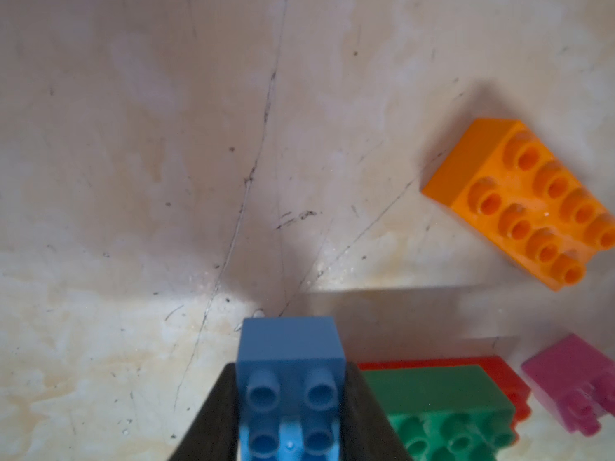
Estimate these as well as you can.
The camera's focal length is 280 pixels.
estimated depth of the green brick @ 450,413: 4 in
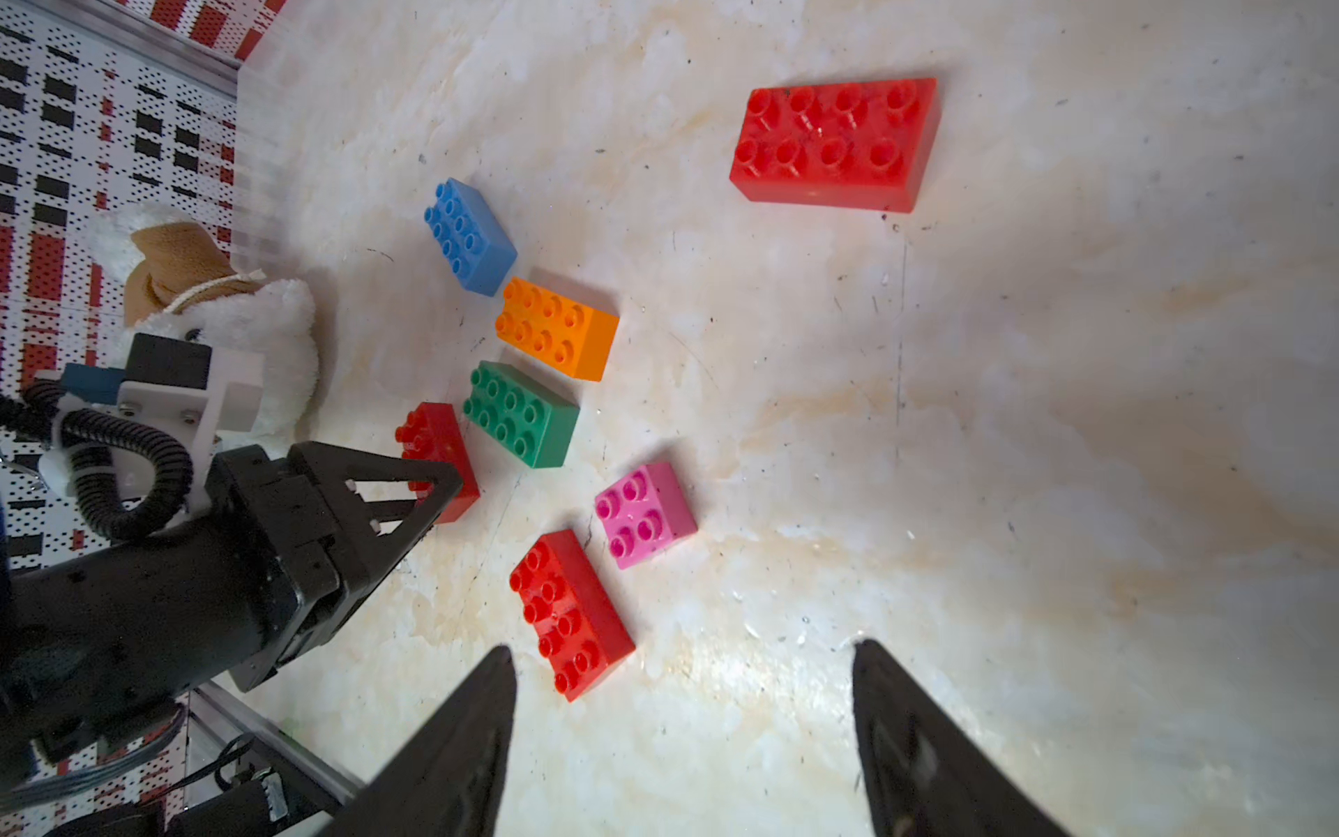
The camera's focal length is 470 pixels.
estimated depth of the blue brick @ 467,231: 11 in
